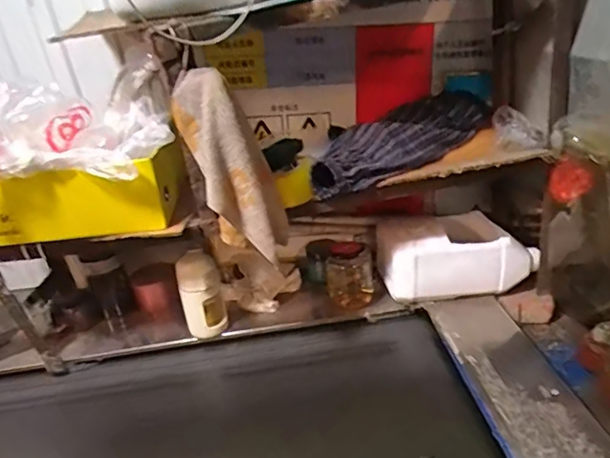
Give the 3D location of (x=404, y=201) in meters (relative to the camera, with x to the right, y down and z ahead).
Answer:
(0.216, -0.060, 1.112)

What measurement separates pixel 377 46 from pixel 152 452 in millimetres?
832

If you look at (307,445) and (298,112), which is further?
(298,112)

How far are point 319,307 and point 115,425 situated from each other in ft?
1.434

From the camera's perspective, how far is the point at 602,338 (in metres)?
0.822

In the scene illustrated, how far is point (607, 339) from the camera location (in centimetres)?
81.6

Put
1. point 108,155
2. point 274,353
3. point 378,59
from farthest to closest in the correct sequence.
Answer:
point 378,59
point 274,353
point 108,155

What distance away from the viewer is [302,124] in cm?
108.2

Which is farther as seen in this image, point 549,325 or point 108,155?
point 549,325

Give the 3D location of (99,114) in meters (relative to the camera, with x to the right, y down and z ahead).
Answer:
(-0.379, -0.211, 0.945)

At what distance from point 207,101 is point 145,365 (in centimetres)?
52.1

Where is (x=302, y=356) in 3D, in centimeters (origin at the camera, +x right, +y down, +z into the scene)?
(-0.5, 22.9, 92.3)

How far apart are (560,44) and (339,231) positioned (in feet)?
1.780

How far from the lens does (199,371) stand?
93.3 cm

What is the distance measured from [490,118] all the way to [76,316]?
934 millimetres

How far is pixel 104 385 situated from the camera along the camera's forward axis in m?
0.920

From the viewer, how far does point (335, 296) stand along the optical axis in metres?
1.045

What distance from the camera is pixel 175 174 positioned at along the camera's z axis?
2.787 feet

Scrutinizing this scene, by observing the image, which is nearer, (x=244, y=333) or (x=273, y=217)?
(x=273, y=217)

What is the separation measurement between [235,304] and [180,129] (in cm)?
45.2

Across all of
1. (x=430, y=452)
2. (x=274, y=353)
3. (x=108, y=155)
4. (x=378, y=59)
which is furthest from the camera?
(x=378, y=59)

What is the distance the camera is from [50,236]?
817 mm

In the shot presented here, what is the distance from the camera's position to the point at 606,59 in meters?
0.703
